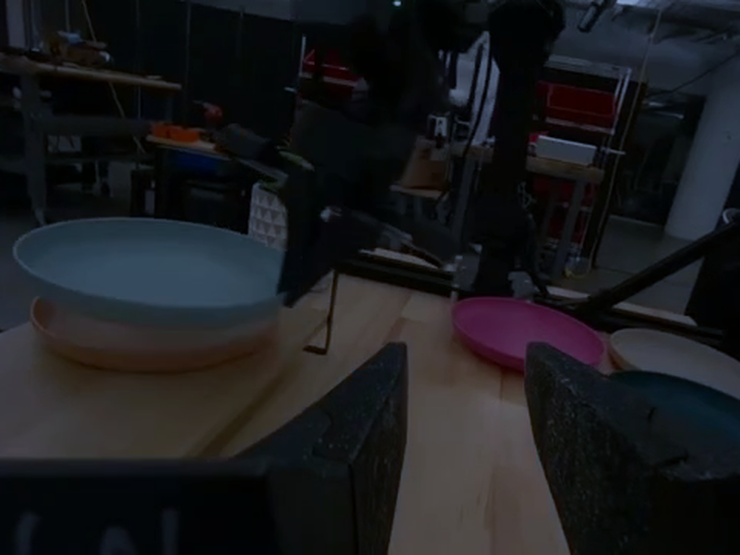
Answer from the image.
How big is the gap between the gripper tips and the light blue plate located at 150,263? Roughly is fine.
43 cm.
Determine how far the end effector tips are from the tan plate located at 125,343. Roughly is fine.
31 cm.
